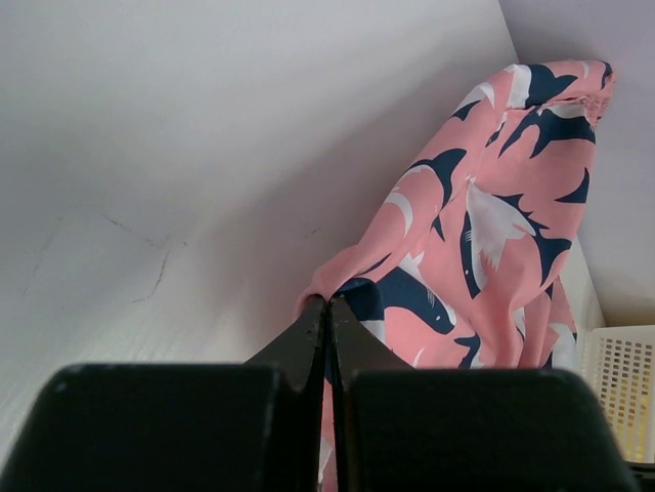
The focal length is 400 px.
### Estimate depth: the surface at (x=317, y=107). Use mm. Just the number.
224

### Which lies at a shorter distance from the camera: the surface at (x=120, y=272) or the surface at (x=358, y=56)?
surface at (x=120, y=272)

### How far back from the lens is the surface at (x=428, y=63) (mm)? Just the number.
304

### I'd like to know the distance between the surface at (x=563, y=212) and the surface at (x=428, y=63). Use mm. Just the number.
172

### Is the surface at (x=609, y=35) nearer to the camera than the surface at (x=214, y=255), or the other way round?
surface at (x=214, y=255)

